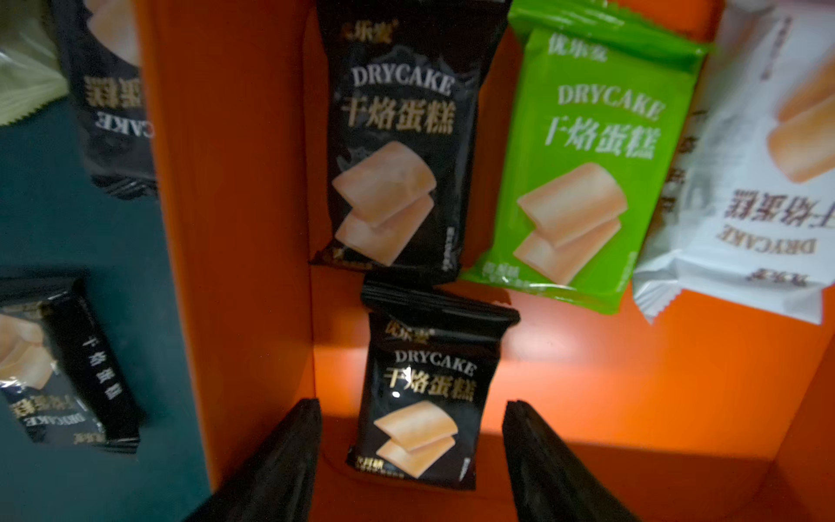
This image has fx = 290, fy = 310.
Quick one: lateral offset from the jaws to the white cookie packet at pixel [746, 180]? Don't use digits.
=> Right eighty-six millimetres.
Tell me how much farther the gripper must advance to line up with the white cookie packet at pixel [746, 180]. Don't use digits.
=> Thirteen millimetres.
